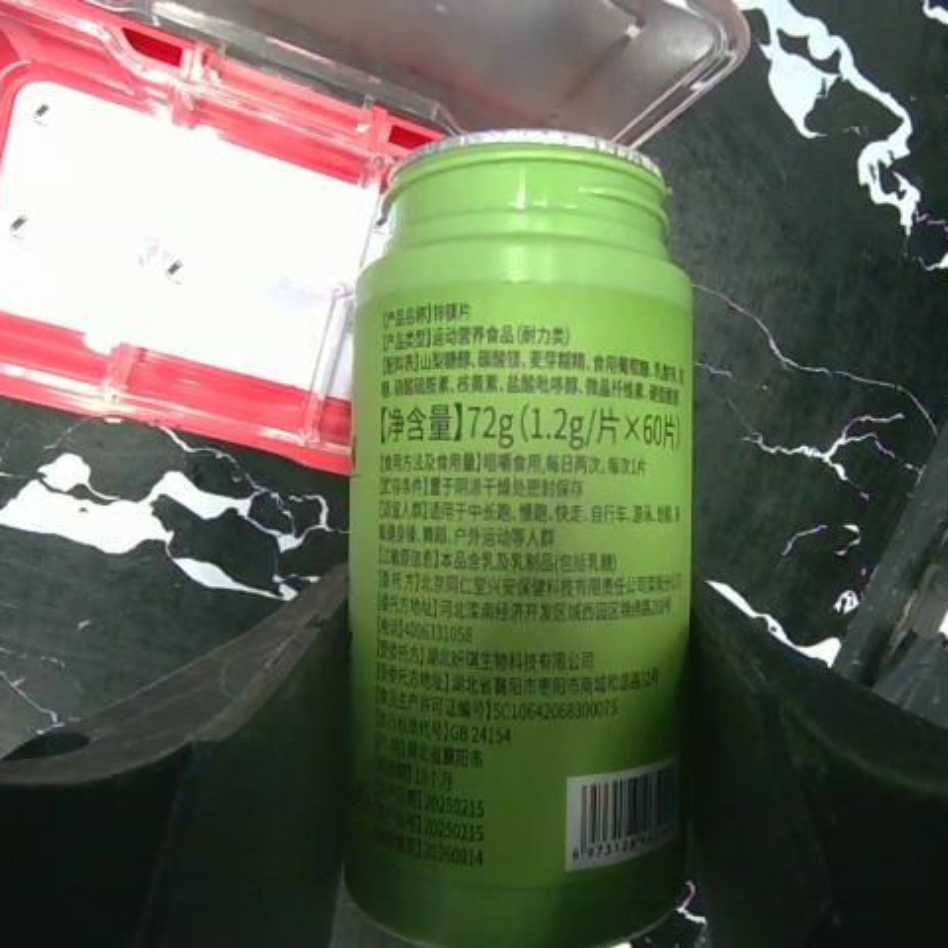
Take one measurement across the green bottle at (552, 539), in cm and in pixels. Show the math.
Actual span ~ 4.4 cm
Endpoints: (352, 537), (690, 541)
Span in pixels = sqrt((690 - 352)**2 + (541 - 537)**2) = 338 px
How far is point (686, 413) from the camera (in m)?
0.12
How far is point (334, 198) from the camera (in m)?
0.17
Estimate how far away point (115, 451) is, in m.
0.17
